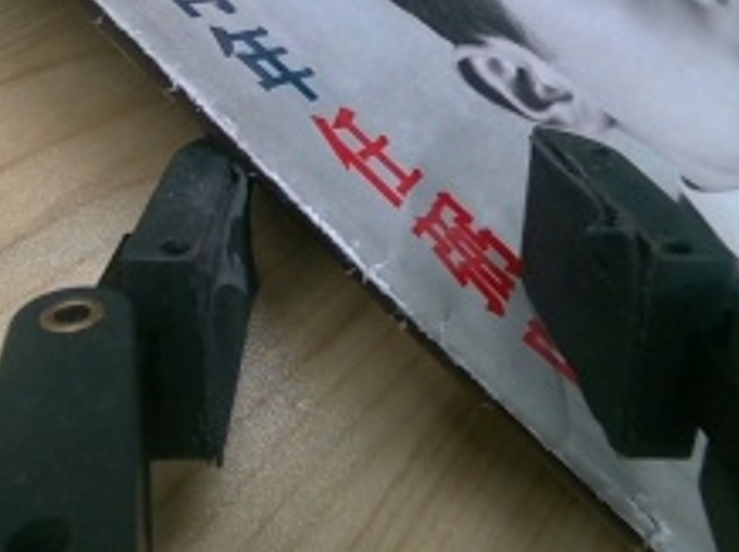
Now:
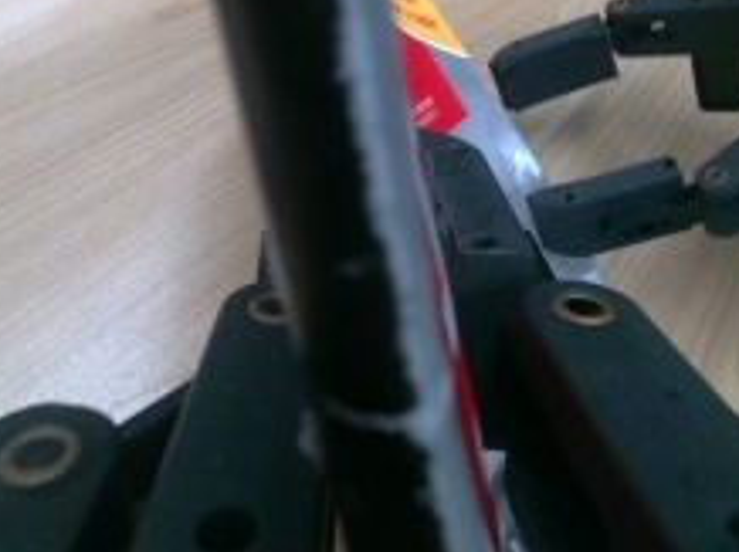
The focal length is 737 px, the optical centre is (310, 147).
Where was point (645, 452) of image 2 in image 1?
on the gripper
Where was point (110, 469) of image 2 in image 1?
on the gripper
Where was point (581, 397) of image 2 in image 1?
on the gripper
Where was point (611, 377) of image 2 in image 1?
on the gripper
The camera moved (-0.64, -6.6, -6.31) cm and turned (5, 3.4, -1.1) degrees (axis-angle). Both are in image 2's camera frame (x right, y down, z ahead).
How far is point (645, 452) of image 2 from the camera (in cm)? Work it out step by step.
Same point in image 1: it moves with the camera, so can't triangulate
Depth: about 5.3 cm
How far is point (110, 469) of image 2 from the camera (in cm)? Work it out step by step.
Same point in image 1: it moves with the camera, so can't triangulate
Depth: about 5.7 cm
